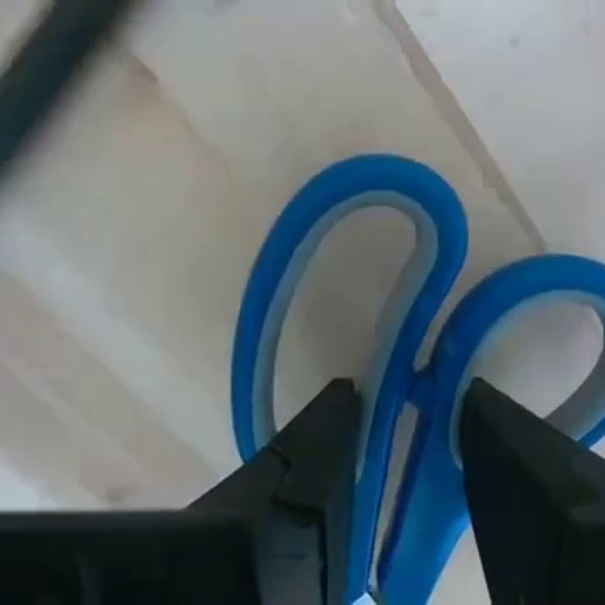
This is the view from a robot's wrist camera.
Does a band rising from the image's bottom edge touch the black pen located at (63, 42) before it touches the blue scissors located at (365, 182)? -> No
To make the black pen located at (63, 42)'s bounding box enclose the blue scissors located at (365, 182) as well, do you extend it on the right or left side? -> Right
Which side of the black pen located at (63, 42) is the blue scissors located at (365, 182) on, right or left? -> Right
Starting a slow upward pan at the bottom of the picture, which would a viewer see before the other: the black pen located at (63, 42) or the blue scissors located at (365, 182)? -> The blue scissors
